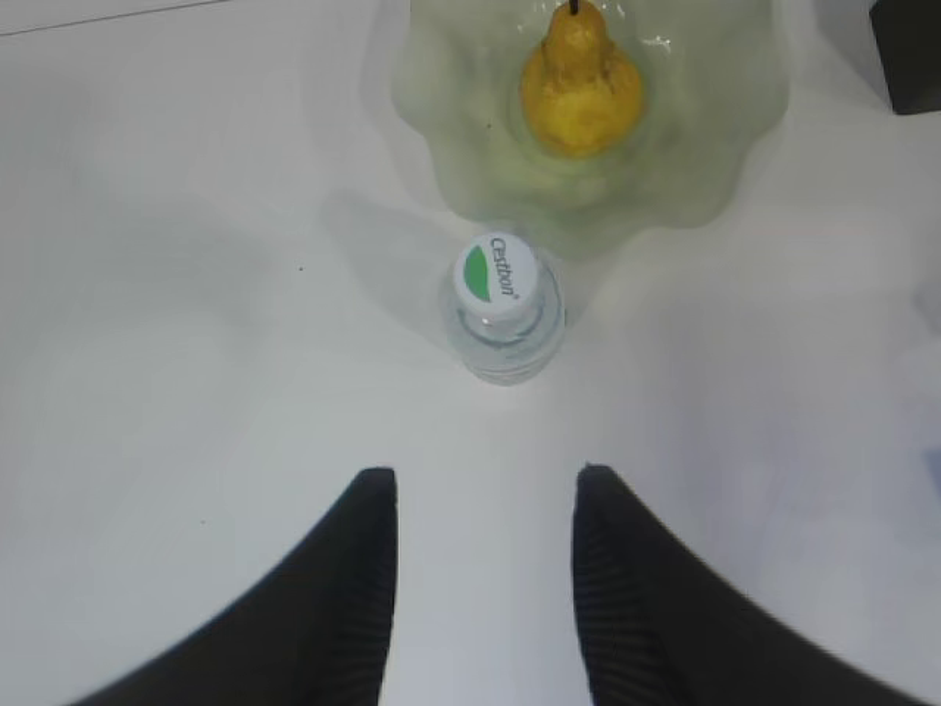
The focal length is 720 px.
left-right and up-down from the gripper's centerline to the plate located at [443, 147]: 2.1 cm to the left / 1.9 cm up
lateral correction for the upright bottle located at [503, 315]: 0.9 cm to the right
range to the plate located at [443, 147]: 42.9 cm
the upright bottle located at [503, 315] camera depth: 26.2 cm
